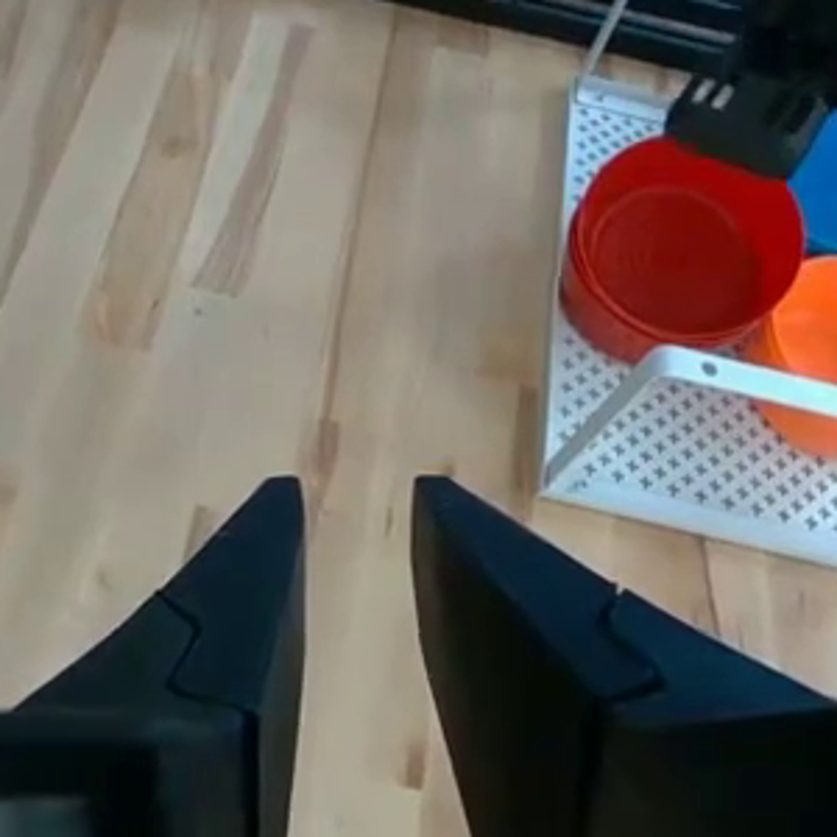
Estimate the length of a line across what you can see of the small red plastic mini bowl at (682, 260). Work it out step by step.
Physical size: about 11.9 cm
Edges: (572, 221), (778, 299)
Apparent size = sqrt((778 - 572)^2 + (299 - 221)^2) = 220 px
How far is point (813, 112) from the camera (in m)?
0.367
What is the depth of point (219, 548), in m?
0.086
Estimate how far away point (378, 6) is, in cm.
66.3
